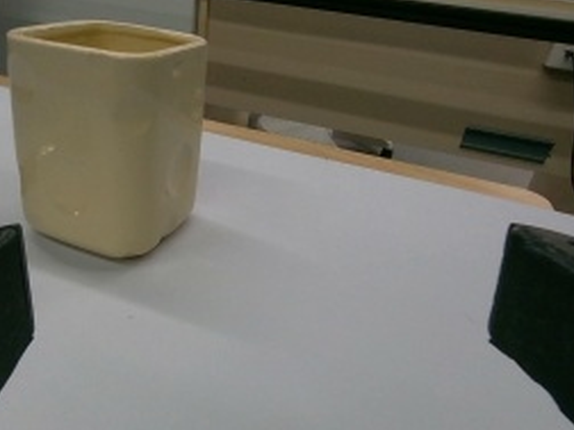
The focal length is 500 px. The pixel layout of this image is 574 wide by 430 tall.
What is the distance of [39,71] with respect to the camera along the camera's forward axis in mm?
210

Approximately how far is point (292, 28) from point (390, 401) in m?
1.316

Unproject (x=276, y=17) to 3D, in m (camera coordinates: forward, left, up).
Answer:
(1.376, 0.032, 0.550)

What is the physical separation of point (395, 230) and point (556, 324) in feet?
0.847

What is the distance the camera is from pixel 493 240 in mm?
355

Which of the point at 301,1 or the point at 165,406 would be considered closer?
the point at 165,406

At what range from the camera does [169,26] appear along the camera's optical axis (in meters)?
1.427

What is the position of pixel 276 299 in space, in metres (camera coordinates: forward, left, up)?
(0.254, 0.006, -0.043)

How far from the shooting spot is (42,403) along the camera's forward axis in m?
0.172

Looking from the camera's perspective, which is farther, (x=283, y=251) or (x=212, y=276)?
(x=283, y=251)

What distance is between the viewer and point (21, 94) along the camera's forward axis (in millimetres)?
219

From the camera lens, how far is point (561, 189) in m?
1.381

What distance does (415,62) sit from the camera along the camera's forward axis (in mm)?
1338

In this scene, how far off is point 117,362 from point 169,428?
0.038m

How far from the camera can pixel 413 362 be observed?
230 mm

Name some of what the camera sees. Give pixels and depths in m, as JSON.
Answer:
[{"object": "cup", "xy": [108, 137], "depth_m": 0.216}]

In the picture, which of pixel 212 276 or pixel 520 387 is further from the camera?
pixel 212 276

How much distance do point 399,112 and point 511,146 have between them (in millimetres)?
292
